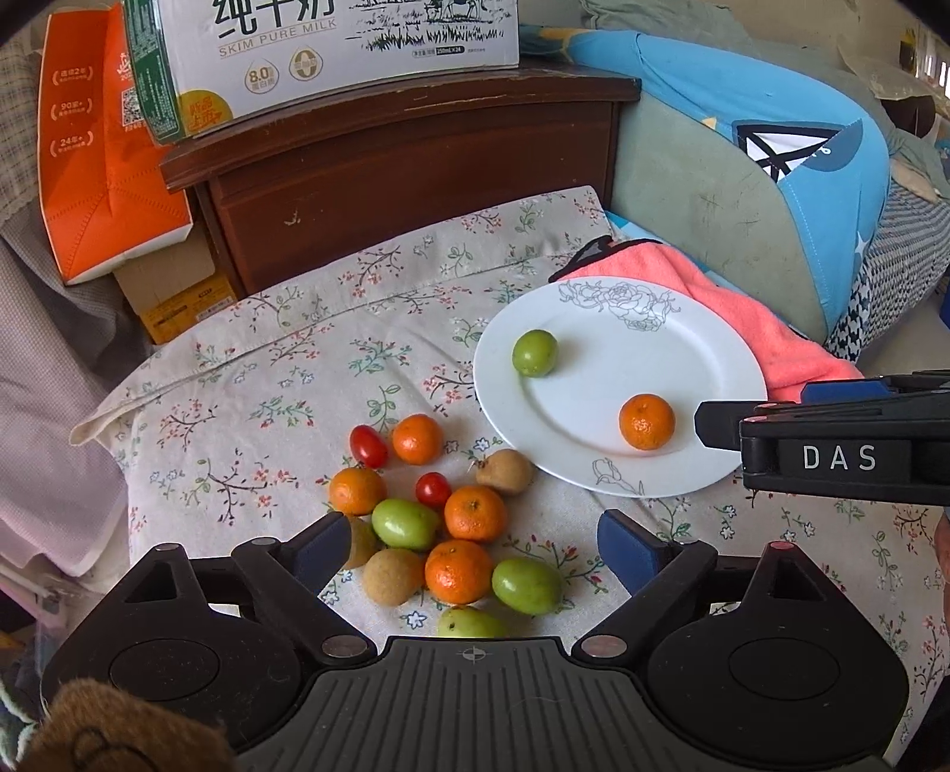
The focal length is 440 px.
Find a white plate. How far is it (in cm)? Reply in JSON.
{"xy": [707, 357], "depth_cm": 29.2}
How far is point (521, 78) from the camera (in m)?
0.33
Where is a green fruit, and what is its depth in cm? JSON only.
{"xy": [535, 352], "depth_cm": 27.9}
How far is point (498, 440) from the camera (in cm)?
26.8
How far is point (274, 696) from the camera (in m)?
0.04
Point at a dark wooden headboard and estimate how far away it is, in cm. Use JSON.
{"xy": [416, 161], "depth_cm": 35.8}
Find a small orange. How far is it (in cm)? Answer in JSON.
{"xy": [646, 422], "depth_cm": 23.2}
